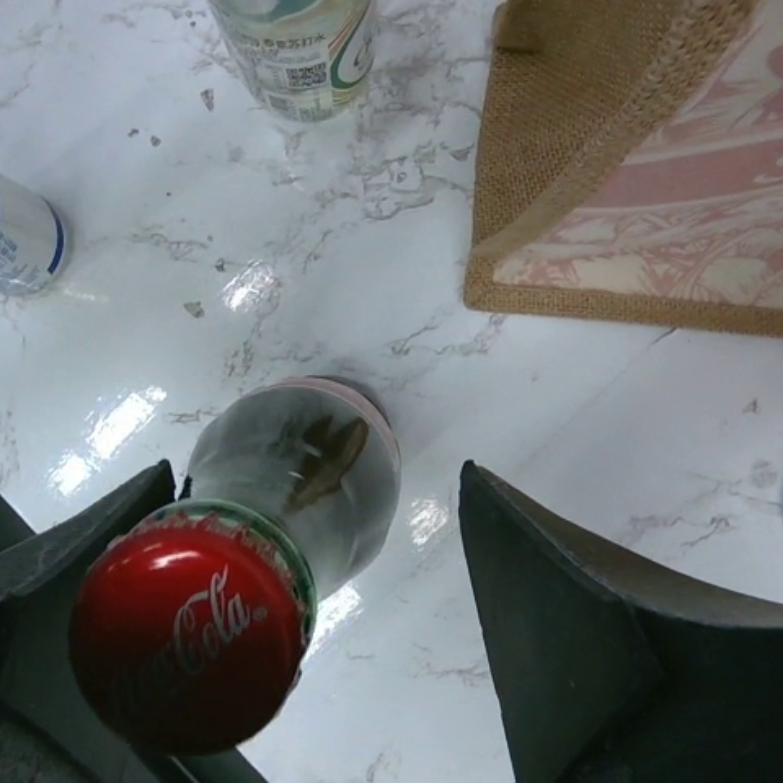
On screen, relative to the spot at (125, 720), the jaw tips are higher.
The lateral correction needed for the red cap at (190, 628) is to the left.
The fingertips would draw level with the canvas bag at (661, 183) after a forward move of 0.084 meters.
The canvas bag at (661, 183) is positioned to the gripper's right.
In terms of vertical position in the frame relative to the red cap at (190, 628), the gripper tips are further up.
